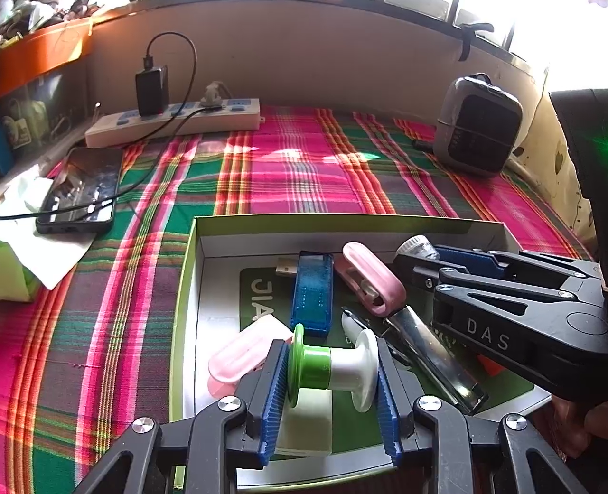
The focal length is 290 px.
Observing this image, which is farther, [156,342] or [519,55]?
[519,55]

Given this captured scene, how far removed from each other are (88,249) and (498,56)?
706 millimetres

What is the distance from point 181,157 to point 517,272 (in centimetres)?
32.9

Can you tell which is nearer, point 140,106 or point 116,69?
point 140,106

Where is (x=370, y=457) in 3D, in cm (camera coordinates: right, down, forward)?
(3.0, 10.0, 11.0)

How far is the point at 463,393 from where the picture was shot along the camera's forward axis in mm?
125

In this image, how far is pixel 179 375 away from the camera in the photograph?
108 millimetres

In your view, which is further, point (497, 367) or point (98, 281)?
point (98, 281)

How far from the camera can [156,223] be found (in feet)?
0.695

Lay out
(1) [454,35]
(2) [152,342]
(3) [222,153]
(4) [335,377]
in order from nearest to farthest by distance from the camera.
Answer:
1. (4) [335,377]
2. (2) [152,342]
3. (3) [222,153]
4. (1) [454,35]

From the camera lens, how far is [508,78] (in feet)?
1.383

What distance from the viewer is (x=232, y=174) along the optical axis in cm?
26.6

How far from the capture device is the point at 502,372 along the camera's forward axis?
14.6 cm

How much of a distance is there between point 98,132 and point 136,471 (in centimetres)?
41.4

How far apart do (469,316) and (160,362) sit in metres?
0.151

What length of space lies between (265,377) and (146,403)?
0.084 m

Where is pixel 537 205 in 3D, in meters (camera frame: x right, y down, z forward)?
(0.359, -0.074, 0.344)

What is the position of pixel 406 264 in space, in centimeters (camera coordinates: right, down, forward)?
(6.4, 1.0, 17.3)

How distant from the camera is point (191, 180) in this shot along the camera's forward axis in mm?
259

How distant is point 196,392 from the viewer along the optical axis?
0.126 m

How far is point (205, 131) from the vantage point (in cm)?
34.8

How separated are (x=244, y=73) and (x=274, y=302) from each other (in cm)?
43.8

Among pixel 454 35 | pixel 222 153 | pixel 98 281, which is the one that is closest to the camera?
pixel 98 281
